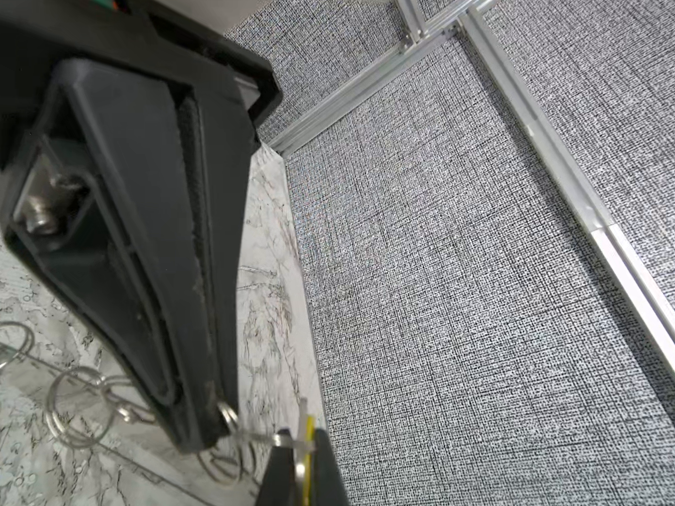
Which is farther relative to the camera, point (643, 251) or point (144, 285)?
point (643, 251)

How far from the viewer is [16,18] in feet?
0.163

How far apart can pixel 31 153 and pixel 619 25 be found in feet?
2.512

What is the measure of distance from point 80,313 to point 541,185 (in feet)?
2.037

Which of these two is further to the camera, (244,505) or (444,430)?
(444,430)

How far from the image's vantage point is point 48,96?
6.1 centimetres

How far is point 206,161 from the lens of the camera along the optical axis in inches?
3.02

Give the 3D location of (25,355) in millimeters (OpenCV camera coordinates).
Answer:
(-261, 81, 256)

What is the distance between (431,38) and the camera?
28.80 inches

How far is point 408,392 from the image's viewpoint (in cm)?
57.5

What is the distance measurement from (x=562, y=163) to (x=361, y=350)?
0.422 meters

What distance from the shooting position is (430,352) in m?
0.577

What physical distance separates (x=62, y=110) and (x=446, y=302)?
58.4 centimetres

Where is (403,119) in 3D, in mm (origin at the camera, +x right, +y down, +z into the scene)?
(134, -264, 735)

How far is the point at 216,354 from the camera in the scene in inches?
3.02

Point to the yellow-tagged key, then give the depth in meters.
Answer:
(310, 432), 0.090 meters

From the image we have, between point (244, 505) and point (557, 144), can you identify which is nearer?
point (244, 505)

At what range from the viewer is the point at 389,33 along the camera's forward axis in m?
0.724
